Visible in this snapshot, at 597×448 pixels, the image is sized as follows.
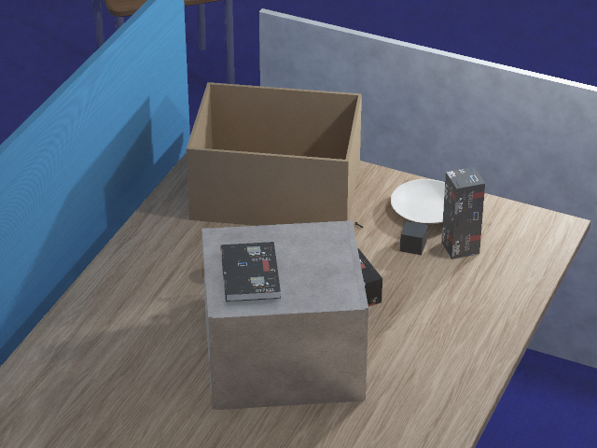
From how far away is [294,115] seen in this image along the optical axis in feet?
15.077

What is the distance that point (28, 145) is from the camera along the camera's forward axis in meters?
4.063

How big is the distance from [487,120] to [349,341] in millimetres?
1207

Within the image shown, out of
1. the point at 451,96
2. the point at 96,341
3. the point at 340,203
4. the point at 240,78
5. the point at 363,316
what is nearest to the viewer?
the point at 363,316

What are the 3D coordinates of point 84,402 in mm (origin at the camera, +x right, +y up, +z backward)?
(-477, -398, -3950)

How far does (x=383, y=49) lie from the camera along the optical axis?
4853mm

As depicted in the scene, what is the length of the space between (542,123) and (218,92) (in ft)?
2.906

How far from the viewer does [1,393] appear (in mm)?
3974

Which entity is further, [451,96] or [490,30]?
[490,30]

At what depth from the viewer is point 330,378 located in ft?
12.809

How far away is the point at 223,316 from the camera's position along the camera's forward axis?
148.49 inches

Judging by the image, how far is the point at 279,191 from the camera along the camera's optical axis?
4.385m

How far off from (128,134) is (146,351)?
695mm

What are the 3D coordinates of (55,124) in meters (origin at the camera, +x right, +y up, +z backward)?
(-0.570, 0.233, -4.159)

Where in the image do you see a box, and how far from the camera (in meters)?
(463, 213), 4.273 meters

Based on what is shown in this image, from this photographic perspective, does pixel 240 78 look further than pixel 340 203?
Yes

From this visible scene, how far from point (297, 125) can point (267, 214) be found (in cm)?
30.3

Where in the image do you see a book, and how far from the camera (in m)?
(250, 272), 3.860 m

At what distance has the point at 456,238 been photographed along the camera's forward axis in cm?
431.5
